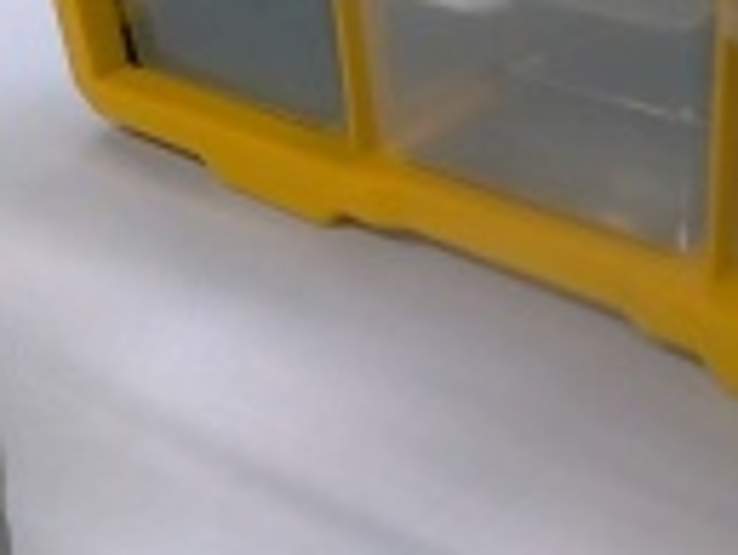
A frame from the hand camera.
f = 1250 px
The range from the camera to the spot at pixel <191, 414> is 32.4 cm.
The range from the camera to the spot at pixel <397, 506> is 28.7 cm.
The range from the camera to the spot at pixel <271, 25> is 38.3 cm.
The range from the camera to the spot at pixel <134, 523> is 29.3 cm.
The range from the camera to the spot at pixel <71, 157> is 45.4 cm.
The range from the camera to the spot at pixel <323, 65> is 37.4 cm.
